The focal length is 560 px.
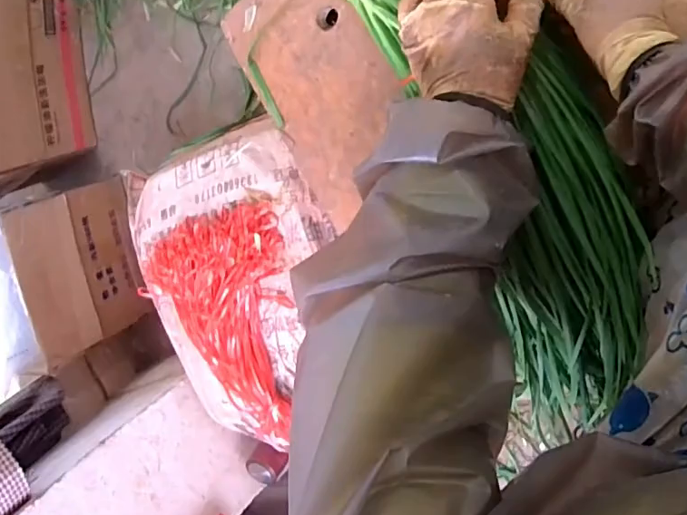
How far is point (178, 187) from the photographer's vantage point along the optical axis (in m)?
0.83

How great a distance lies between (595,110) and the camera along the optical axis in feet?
1.18

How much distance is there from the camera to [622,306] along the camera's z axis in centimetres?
37.2

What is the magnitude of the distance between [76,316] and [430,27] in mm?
946

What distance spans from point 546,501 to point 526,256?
7.68 inches

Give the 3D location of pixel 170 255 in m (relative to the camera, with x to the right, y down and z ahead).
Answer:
(-0.259, -0.008, 0.800)

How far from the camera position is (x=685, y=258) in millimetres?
307

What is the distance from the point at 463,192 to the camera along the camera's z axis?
32.8cm

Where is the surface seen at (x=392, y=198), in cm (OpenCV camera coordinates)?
(3.0, -3.7, 34.7)

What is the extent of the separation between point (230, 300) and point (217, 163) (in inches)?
7.59

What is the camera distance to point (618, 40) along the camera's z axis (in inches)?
11.62

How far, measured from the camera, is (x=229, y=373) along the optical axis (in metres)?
0.82

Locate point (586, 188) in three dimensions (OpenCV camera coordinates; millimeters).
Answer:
(166, -51, 360)

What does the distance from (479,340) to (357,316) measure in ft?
0.25

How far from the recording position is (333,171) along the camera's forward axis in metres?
0.54

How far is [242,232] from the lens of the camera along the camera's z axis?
732mm
